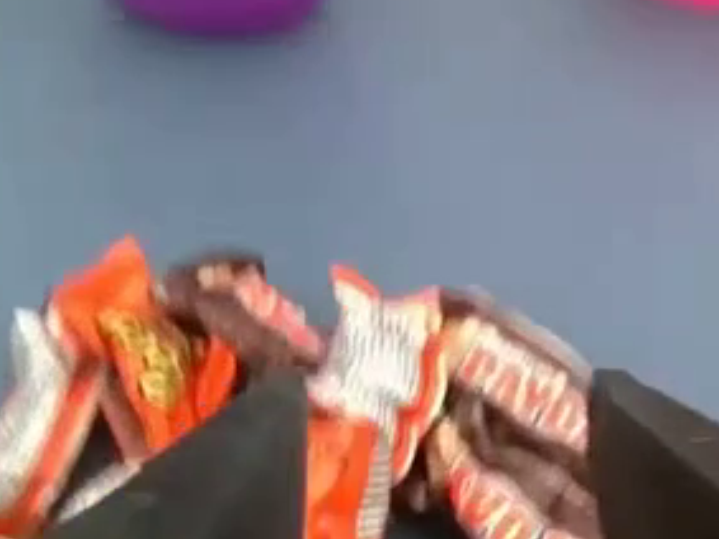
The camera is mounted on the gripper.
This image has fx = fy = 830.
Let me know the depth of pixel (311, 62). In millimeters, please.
371 mm
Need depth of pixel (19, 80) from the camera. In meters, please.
0.343 m
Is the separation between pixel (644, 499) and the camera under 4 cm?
Nope
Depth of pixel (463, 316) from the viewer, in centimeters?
25.1 cm
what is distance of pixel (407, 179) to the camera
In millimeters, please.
322 mm
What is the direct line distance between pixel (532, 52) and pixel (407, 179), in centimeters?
11.8 cm
